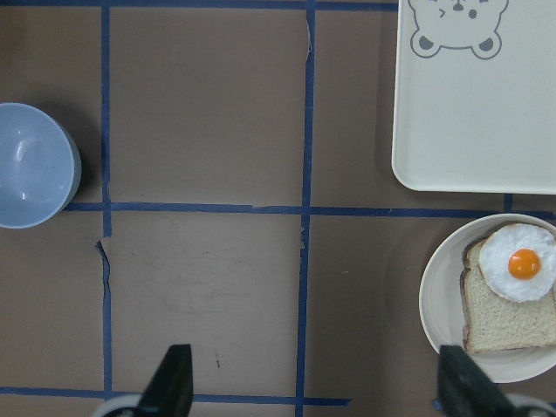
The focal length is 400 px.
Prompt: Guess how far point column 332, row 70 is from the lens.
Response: Its depth is about 18.6in.

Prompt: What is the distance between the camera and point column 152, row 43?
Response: Estimated at 18.7in.

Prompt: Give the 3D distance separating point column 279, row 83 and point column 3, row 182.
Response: roughly 13.7in

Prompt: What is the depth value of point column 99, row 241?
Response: The camera is 19.4in from point column 99, row 241.

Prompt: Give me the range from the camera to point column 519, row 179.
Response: 18.7in from the camera.

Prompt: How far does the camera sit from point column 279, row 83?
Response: Looks like 18.7in.

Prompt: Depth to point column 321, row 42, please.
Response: 18.6in or so.

